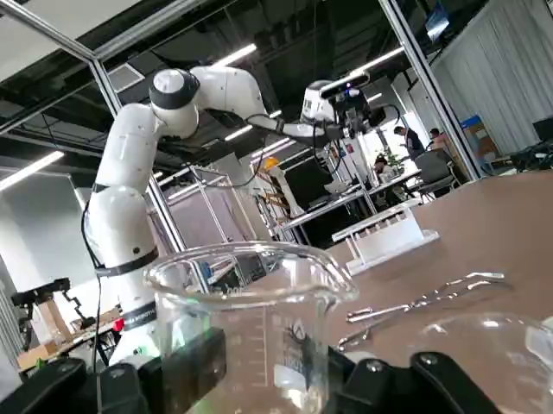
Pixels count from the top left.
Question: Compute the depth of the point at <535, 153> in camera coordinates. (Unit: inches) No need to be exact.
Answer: 38in.

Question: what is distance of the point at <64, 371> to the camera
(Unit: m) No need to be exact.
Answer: 0.09m.

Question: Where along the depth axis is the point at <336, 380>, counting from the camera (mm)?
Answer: 95mm.

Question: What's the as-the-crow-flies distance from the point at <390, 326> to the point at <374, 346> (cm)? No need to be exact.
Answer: 4cm.

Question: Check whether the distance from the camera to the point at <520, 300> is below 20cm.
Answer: No.

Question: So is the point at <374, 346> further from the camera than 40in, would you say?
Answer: No.

